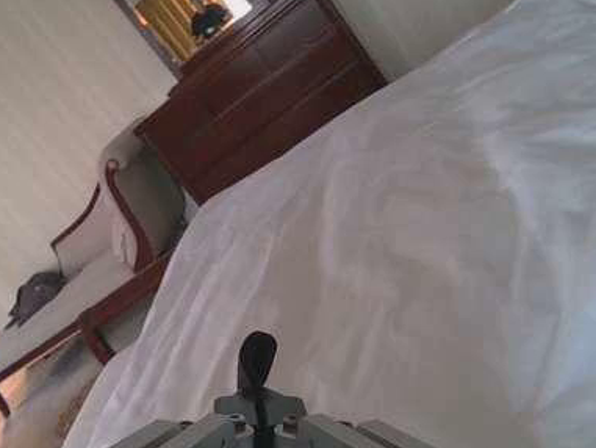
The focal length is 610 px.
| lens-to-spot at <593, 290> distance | 0.53m |
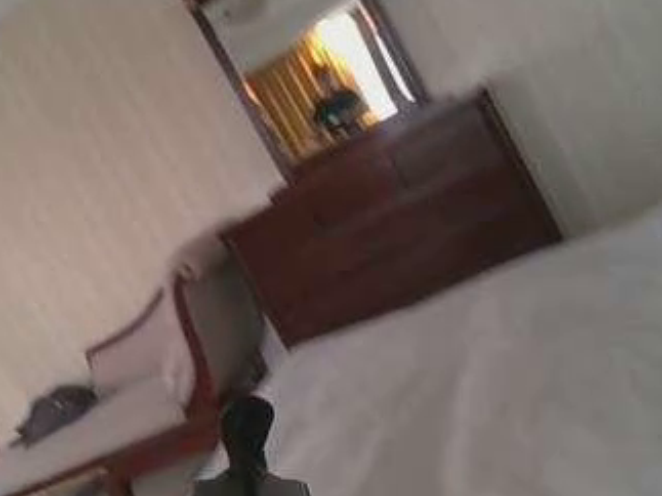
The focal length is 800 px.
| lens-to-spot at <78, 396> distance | 3.99m |
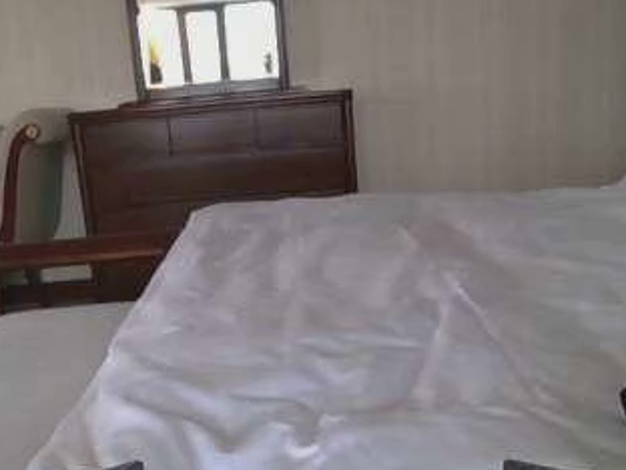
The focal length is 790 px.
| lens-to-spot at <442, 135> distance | 3.86m |
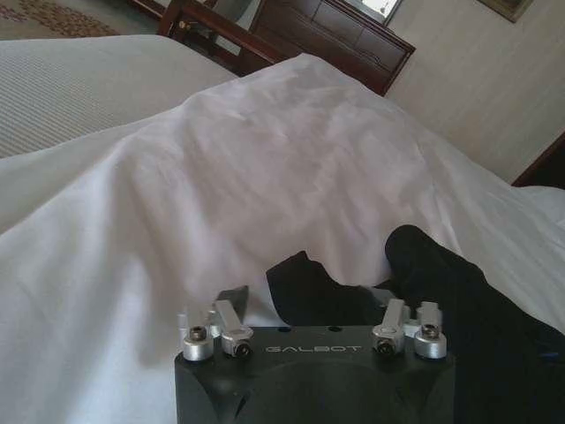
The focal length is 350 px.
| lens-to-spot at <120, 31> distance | 2.43m |
